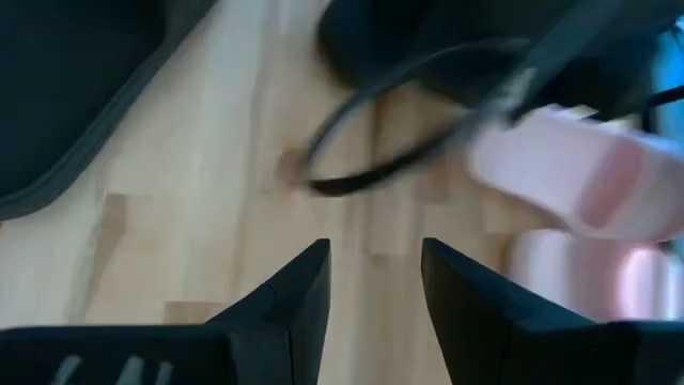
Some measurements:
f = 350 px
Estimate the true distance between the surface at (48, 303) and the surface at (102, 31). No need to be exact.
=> 0.17 metres
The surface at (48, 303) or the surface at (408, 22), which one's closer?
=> the surface at (48, 303)
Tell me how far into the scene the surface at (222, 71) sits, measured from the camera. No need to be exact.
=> 0.25 metres
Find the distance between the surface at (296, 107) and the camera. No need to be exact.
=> 0.27 metres
